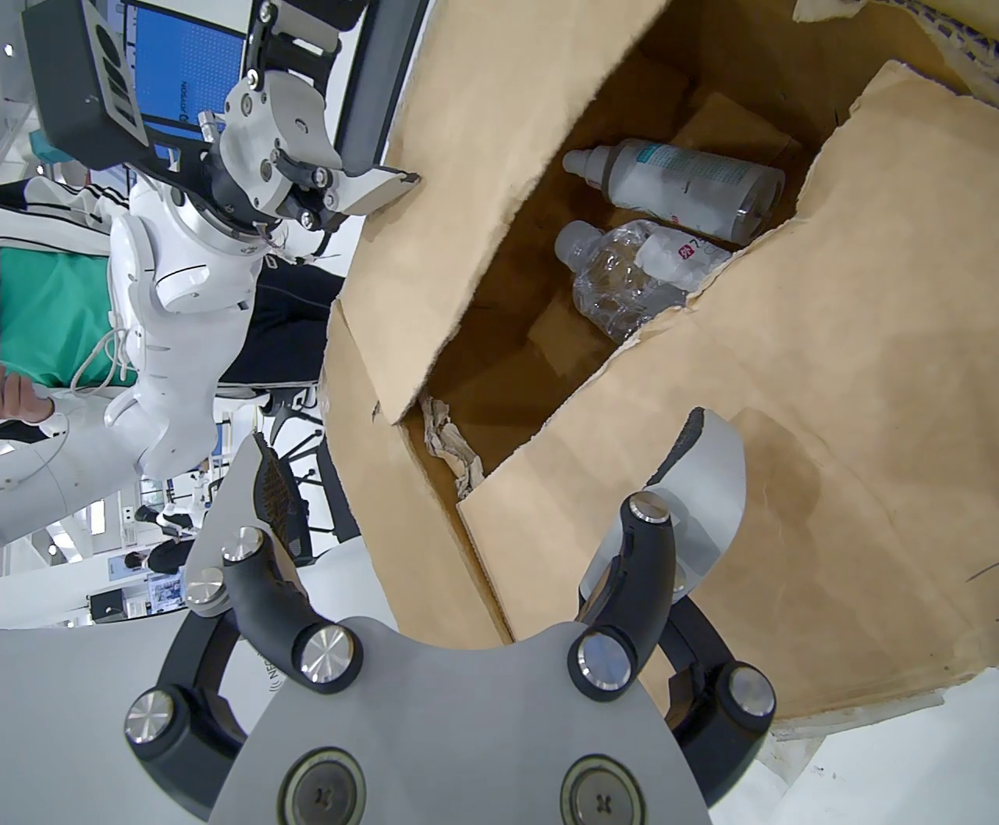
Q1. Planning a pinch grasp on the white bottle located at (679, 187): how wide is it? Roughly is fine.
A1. 4 centimetres.

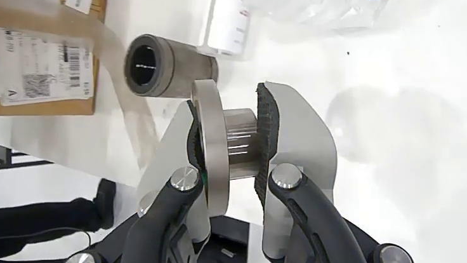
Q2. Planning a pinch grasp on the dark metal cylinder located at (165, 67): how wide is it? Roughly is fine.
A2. 5 centimetres.

